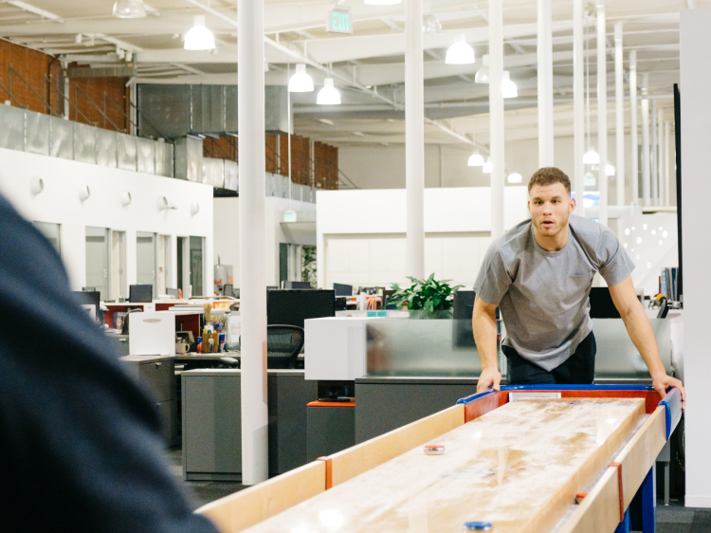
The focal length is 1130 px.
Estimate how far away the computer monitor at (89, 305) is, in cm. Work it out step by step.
Endpoints: (95, 290), (95, 322)
Real size ~ 32.2 cm
Apparent size = 322 - 290 = 32 px
Depth = focal length * real size / apparent size = 1130 * 32.2 / 32 = 1137.1 cm
